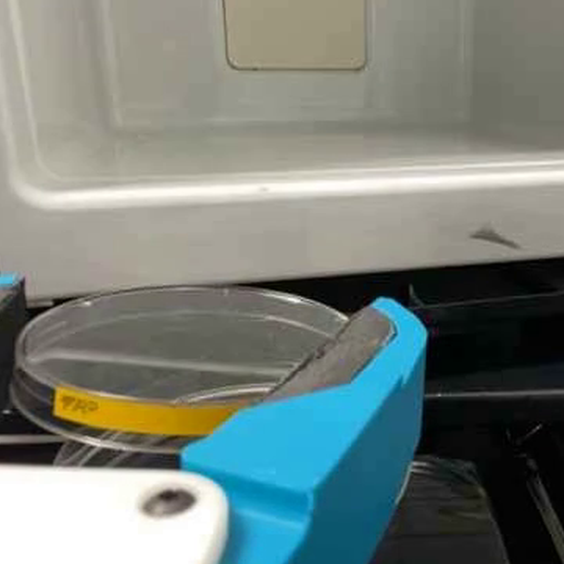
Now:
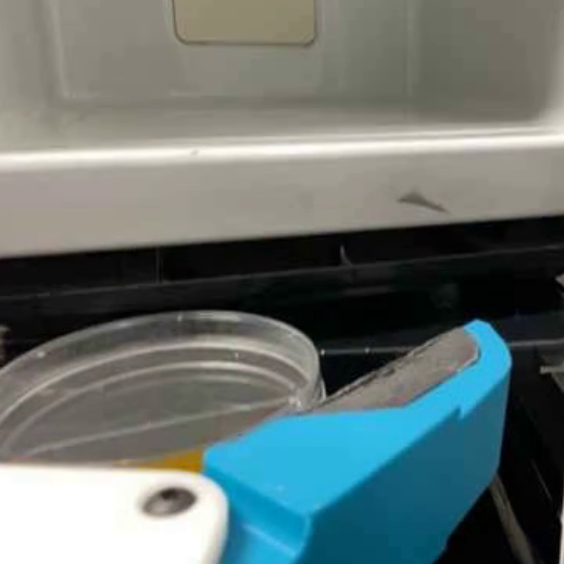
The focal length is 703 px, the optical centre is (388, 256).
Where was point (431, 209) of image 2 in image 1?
[503, 245]
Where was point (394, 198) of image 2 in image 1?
[465, 234]
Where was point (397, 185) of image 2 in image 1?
[467, 220]
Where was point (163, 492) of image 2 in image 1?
on the gripper
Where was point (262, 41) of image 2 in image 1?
[312, 67]
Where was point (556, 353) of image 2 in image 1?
out of view
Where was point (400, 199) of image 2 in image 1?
[471, 235]
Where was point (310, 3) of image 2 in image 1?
[362, 29]
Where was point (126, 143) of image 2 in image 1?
[191, 178]
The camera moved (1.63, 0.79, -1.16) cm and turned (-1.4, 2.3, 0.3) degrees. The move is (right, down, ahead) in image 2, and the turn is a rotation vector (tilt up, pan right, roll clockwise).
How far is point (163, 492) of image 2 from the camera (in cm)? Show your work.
Same point in image 1: it moves with the camera, so can't triangulate
Depth by eye: about 6.8 cm
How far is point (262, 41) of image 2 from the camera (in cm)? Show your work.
Same point in image 1: (312, 67)
Lens distortion: small
Without the rotation = (312, 67) rotated by (1.4, -2.3, -0.3) degrees = (282, 48)
Shift in x = 282 - 262 = 20 px
Pixels from centre = 282 - 388 = -106 px
Depth = (focal length * move right - pixels from centre * move ahead) / shift = (703 * 1.63 - (-106) * (-1.16)) / 20 = (1145.89 - 122.96) / 20 = 1022.93 / 20 = 51.1 cm
